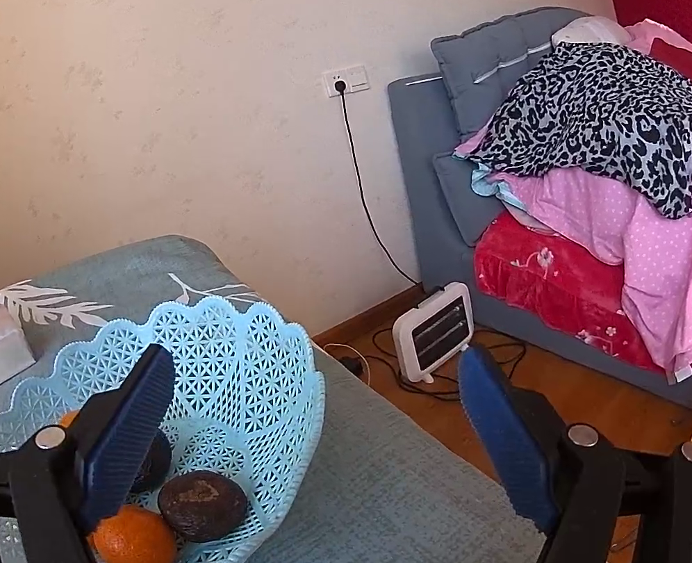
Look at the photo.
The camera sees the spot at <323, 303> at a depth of 153.6 cm.
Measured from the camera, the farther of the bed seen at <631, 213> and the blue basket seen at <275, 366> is the bed.
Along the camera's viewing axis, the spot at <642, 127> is 80.7 cm out.
